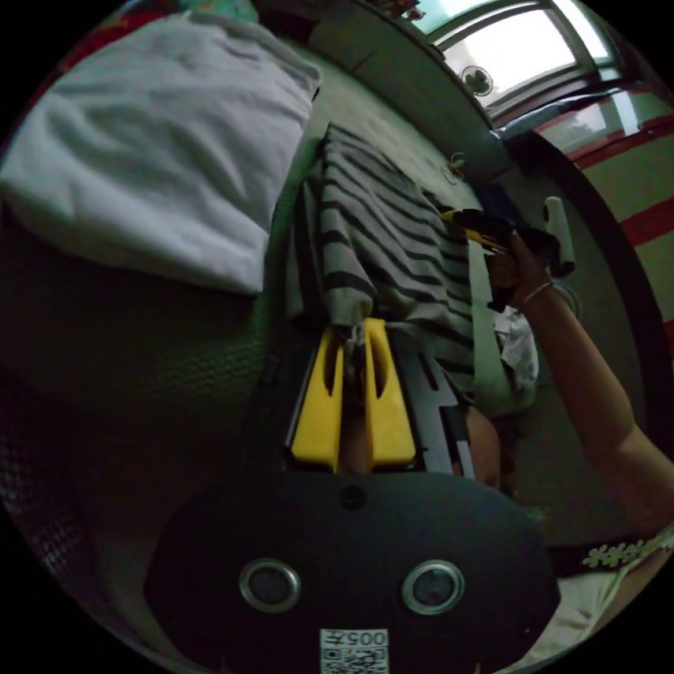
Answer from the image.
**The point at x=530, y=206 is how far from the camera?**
Depth: 104 centimetres.

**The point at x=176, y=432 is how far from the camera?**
Depth: 13 centimetres.

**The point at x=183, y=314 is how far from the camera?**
Depth: 15 centimetres.

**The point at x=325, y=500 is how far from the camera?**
Depth: 5 centimetres.

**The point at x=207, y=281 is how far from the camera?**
Depth: 14 centimetres.

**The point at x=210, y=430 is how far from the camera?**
Depth: 15 centimetres.

